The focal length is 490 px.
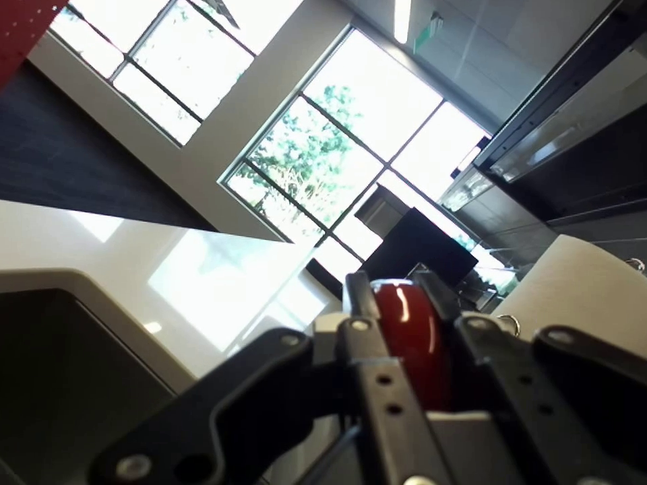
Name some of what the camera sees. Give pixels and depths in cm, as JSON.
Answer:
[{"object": "red handle", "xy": [410, 331], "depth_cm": 14.1}]

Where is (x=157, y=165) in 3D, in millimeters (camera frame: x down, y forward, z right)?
(-738, 4668, -1589)

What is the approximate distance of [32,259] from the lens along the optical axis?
0.344 meters

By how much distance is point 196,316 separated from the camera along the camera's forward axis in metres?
0.486

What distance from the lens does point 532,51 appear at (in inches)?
120.24

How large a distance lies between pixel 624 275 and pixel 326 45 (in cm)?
440.3

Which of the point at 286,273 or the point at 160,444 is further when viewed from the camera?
the point at 286,273

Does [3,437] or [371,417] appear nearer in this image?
[371,417]

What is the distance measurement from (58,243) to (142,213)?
3.430 meters

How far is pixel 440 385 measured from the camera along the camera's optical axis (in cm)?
13.6

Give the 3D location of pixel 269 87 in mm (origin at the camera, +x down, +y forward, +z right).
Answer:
(-1439, 4567, -505)

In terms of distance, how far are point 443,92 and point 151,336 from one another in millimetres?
4322

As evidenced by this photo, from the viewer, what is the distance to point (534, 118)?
1710 mm

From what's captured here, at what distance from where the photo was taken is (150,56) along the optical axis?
4.684 metres

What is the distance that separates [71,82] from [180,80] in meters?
1.063

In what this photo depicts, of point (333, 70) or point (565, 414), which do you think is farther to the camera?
point (333, 70)

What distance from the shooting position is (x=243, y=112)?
15.066ft

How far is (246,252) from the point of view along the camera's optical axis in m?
0.980
